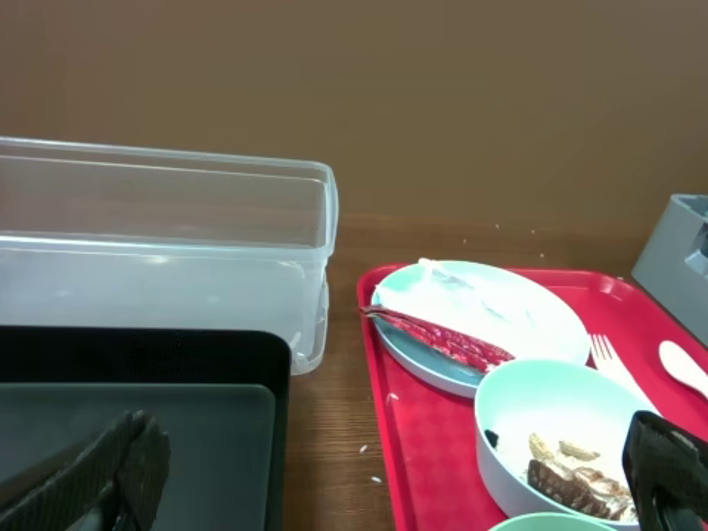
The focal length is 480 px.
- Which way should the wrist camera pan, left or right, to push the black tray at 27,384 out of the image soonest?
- right
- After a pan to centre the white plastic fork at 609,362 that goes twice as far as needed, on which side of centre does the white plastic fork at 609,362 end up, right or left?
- left
